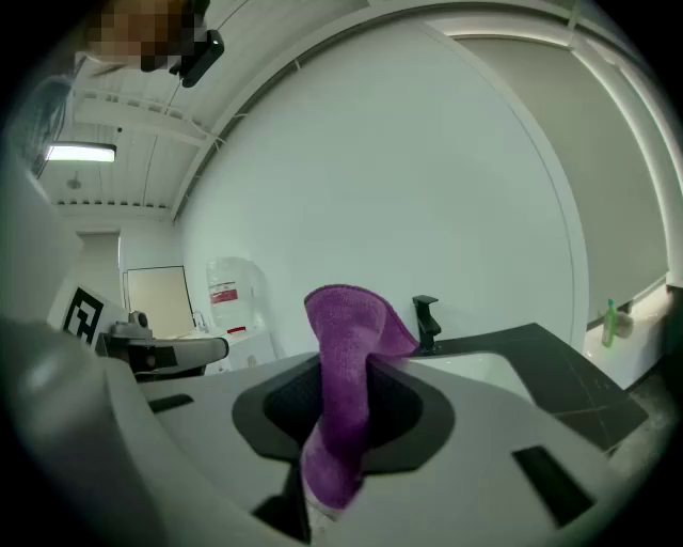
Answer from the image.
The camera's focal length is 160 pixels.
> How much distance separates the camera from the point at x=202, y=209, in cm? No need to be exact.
around 144 cm
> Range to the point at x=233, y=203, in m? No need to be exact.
around 1.08 m
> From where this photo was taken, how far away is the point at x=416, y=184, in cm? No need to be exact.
around 52 cm
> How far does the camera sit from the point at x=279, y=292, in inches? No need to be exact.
around 34 in
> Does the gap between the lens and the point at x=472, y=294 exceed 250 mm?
yes
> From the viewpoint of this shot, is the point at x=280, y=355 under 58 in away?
yes
